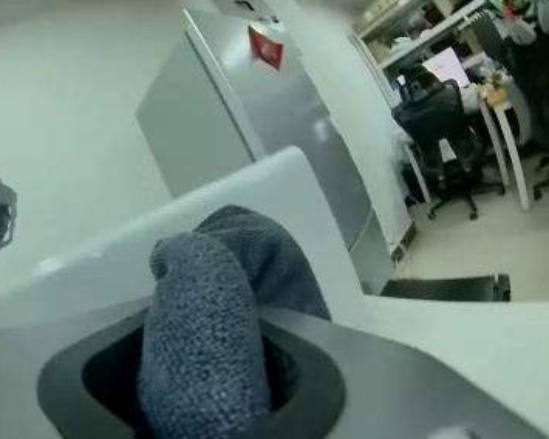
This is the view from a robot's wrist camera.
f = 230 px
Seen from the camera, which is farther off, the point at (255, 51) or the point at (105, 192)? Answer in a sentence.
Answer: The more distant is the point at (105, 192).
When you look at this picture and think about how far things are from the camera, which would you say is nearer, the point at (180, 50) or the point at (177, 23)? Answer in a sentence.
Answer: The point at (180, 50) is in front.
What distance is the point at (20, 51) from the camera at? Tell me briefly.
Answer: 557 mm, roughly.
What distance is the point at (28, 70) from the camera at? Answer in a sentence.
Answer: The camera is 601 mm from the point at (28, 70).
